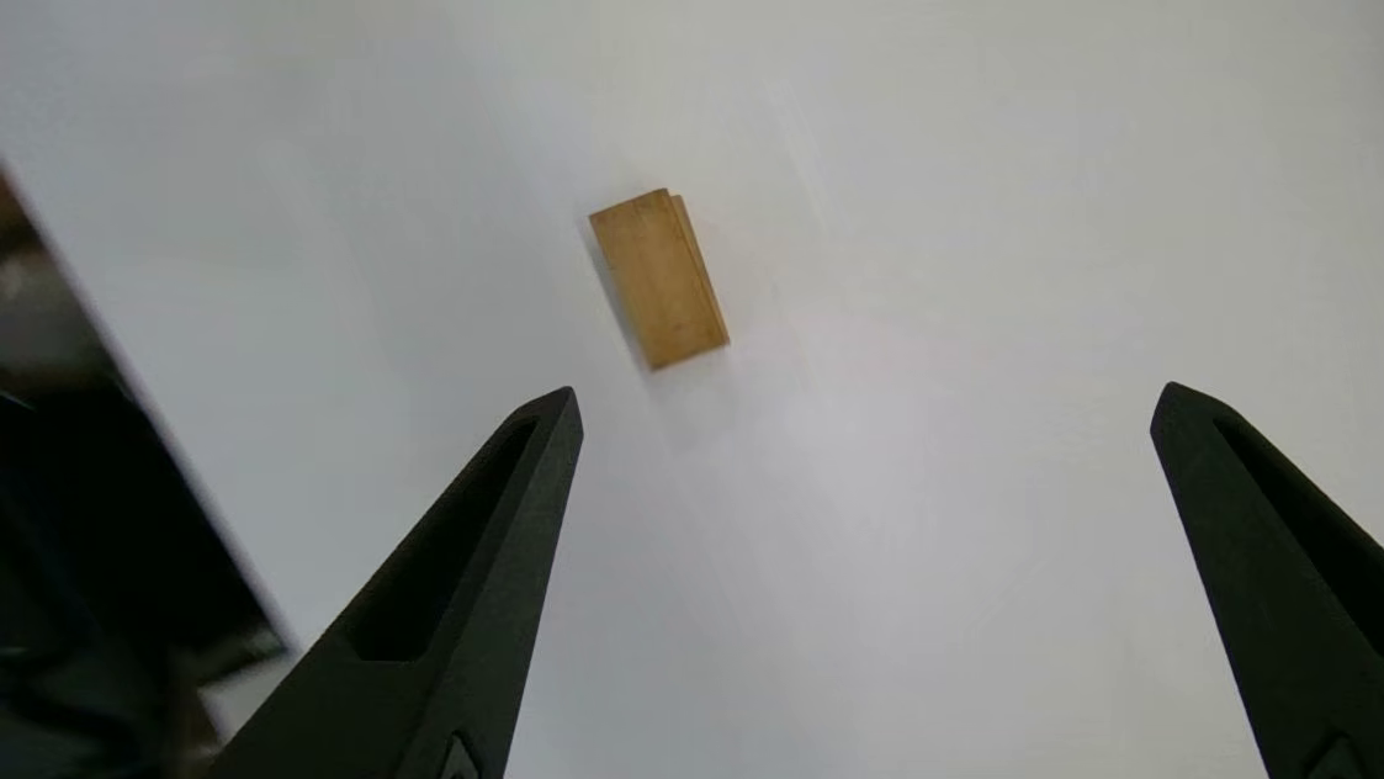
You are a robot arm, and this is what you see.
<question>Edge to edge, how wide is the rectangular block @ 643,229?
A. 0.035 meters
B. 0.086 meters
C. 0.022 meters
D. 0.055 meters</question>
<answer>A</answer>
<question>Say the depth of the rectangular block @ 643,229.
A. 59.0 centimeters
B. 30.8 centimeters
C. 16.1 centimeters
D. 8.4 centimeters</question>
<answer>B</answer>
